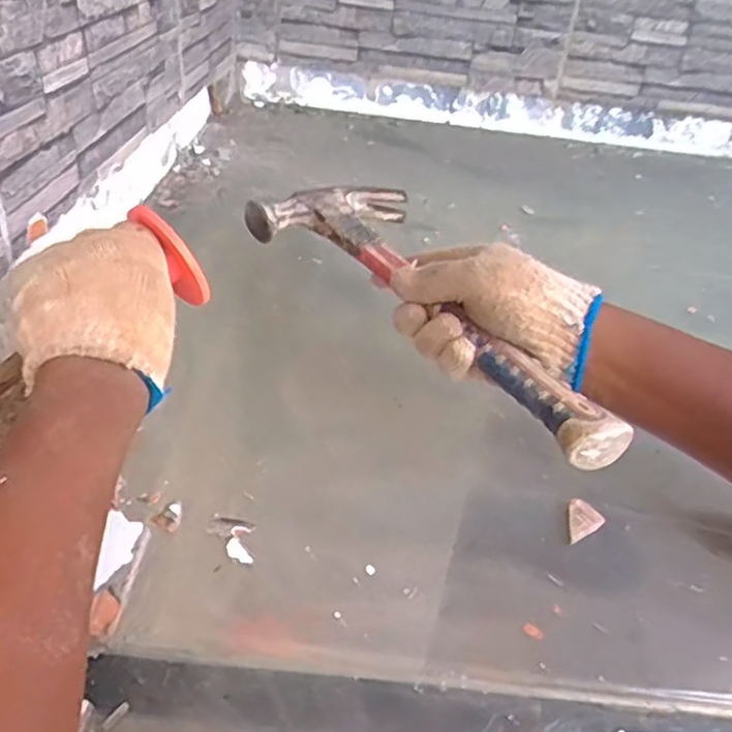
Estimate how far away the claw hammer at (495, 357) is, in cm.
47.3
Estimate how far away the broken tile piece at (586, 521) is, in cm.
43.2
